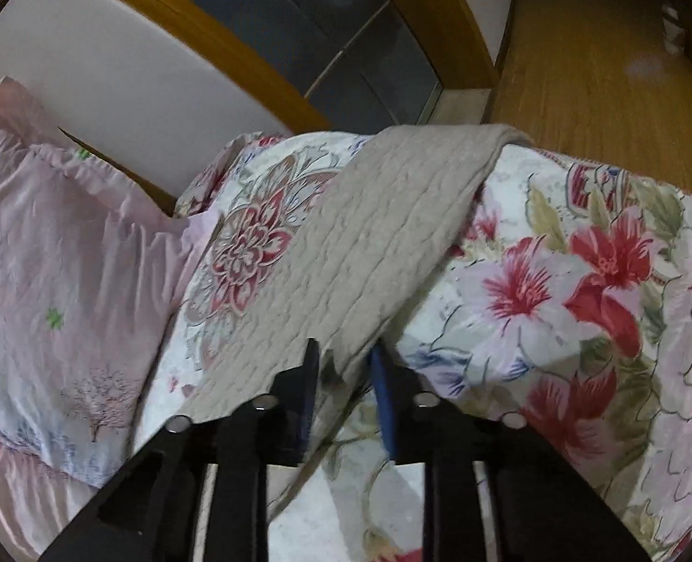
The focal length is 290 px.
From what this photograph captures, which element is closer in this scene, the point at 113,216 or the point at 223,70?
the point at 113,216

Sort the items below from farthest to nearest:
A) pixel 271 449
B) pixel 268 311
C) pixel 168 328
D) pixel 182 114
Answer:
pixel 182 114 > pixel 168 328 > pixel 268 311 > pixel 271 449

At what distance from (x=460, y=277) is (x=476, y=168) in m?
0.06

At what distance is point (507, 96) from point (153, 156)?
1.38 meters

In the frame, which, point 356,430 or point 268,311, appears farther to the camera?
point 268,311

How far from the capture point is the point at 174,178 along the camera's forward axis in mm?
345

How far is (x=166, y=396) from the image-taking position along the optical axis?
0.802 feet

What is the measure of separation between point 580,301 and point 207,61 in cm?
53.1

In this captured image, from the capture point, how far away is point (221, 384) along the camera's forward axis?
0.18 meters

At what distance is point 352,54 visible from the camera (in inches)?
31.26

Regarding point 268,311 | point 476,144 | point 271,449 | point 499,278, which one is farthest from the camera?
point 268,311

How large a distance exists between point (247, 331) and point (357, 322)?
91 mm

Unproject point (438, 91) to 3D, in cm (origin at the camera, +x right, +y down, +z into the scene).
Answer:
(46.8, -95.0, 117.7)

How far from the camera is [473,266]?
122mm

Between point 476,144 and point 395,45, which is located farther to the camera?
point 395,45

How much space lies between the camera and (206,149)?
1.209 feet

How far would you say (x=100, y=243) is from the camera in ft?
0.71

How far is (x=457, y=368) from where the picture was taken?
0.11m

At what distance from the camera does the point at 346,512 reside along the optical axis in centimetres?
10.7

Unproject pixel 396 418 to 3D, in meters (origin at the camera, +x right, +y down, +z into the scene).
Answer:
(0.014, 0.039, 0.074)

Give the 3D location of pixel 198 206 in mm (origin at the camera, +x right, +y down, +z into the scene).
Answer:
(-189, -95, 330)

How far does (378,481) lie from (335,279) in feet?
0.34

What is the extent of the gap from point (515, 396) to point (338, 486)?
0.303 ft
